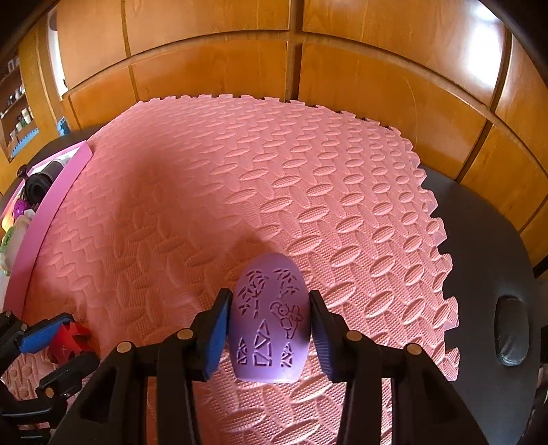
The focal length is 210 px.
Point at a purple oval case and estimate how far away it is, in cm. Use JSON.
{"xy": [269, 325], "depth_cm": 9.2}
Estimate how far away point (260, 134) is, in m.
0.23
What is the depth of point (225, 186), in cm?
18.1
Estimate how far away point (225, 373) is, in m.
0.10
